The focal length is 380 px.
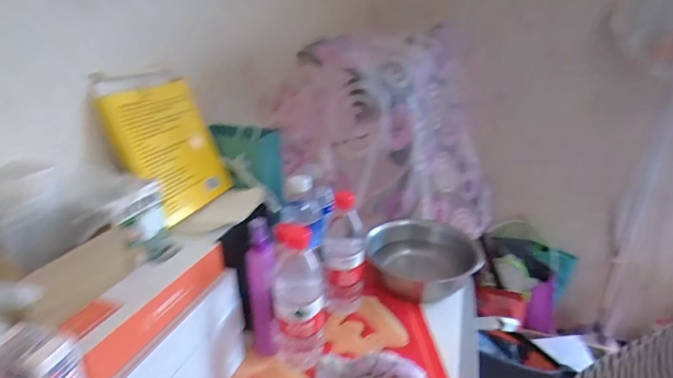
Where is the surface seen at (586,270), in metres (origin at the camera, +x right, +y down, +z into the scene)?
(1.042, 0.339, 1.600)

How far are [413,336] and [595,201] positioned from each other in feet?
4.193

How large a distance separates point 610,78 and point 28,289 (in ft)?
4.452

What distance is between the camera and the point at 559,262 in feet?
4.871

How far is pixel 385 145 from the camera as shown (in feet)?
2.169

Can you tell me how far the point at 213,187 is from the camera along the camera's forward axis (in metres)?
0.584

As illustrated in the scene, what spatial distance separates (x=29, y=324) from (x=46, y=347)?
0.127 feet

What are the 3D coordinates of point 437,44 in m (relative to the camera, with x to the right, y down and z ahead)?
(0.241, -0.344, 0.916)

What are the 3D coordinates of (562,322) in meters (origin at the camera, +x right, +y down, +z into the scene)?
(0.980, 0.577, 1.665)

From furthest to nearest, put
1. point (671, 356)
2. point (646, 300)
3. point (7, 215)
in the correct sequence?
point (646, 300) → point (7, 215) → point (671, 356)

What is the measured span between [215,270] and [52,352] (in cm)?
19.3

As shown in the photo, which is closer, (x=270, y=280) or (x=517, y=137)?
(x=270, y=280)

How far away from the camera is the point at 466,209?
0.993 meters

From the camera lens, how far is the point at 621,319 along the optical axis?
1.607 m

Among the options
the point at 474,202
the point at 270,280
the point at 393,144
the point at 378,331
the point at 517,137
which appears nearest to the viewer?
the point at 270,280

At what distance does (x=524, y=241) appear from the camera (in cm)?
159.8

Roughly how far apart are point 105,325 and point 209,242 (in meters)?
0.146

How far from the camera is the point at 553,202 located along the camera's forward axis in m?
1.501

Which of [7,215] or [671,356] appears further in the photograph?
[7,215]

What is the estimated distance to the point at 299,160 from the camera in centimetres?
71.8

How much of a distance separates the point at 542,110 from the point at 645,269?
28.25 inches

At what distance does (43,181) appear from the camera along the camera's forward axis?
1.264 ft

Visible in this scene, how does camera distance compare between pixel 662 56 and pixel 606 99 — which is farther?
pixel 606 99
